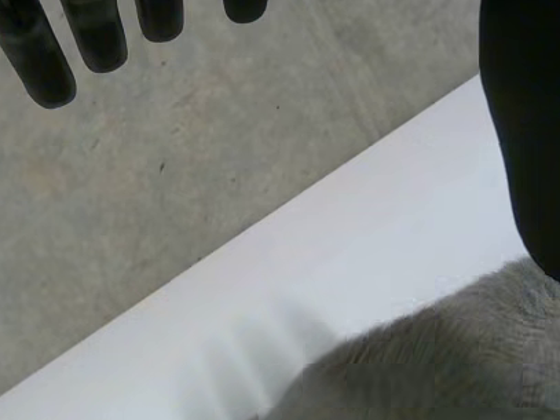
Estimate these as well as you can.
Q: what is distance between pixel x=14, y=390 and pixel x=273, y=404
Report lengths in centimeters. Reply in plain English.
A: Pixel x=273, y=404 lies at a distance from pixel x=14, y=390 of about 35.2 centimeters.
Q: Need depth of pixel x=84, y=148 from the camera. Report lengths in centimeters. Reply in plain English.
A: The estimated depth of pixel x=84, y=148 from the camera is 49.8 centimeters.
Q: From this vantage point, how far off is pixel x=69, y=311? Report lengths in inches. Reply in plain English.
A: Pixel x=69, y=311 lies at roughly 20.4 inches from the camera.
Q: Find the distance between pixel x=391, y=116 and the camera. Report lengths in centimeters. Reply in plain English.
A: The estimated depth of pixel x=391, y=116 from the camera is 58.8 centimeters.
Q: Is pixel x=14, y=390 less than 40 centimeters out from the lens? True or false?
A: false
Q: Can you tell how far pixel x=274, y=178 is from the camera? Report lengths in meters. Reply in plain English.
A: The distance between the lens and pixel x=274, y=178 is 0.559 meters.
